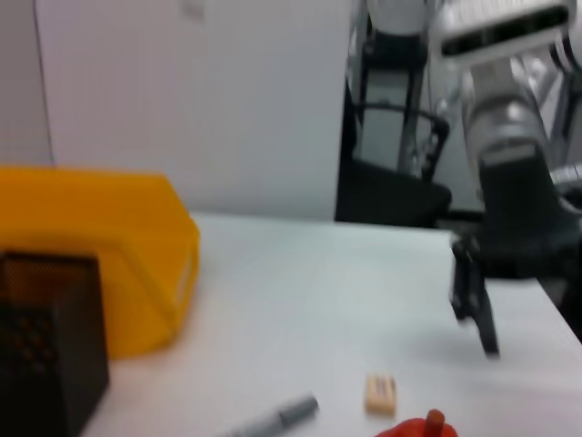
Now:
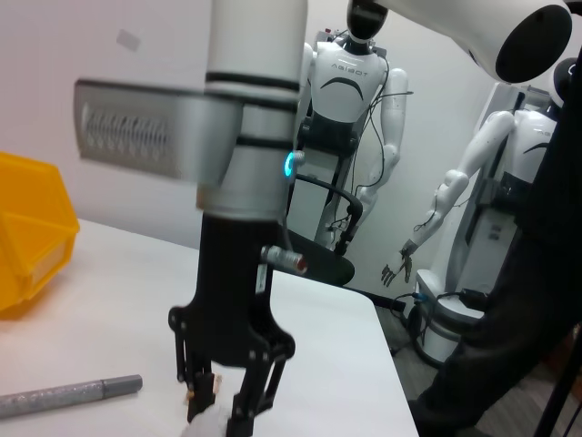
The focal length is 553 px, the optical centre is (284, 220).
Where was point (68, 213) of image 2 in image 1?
[185, 219]
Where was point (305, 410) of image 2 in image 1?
[494, 400]
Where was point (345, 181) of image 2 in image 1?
[420, 99]
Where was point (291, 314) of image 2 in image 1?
[433, 280]
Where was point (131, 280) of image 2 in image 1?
[259, 275]
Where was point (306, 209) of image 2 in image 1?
[384, 137]
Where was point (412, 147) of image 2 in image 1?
hidden
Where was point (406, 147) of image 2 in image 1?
hidden
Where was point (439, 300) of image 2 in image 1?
hidden
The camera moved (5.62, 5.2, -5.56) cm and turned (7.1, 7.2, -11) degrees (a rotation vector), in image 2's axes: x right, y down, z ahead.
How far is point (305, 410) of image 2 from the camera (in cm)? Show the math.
In image 1: (494, 400)
Lens distortion: small
Corrected for the turn = (494, 400) rotated by (-7.1, -7.2, 11) degrees = (382, 503)
Disparity in y = 503 - 410 = 93 px
Pixels from centre = 503 - 220 = 283 px
Depth = (focal length × move down - pixels from centre × move ahead) / disparity = (553 × 5.2 - 283 × (-5.56)) / 93 = (2875.6 - (-1573.48)) / 93 = 4449.08 / 93 = 47.8 cm
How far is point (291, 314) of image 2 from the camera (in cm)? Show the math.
In image 1: (433, 280)
Lens distortion: small
Corrected for the turn = (433, 280) rotated by (-7.1, -7.2, 11) degrees = (343, 369)
Disparity in y = 369 - 314 = 55 px
Pixels from centre = 369 - 220 = 149 px
Depth = (focal length × move down - pixels from centre × move ahead) / disparity = (553 × 5.2 - 149 × (-5.56)) / 55 = (2875.6 - (-828.44)) / 55 = 3704.04 / 55 = 67.3 cm
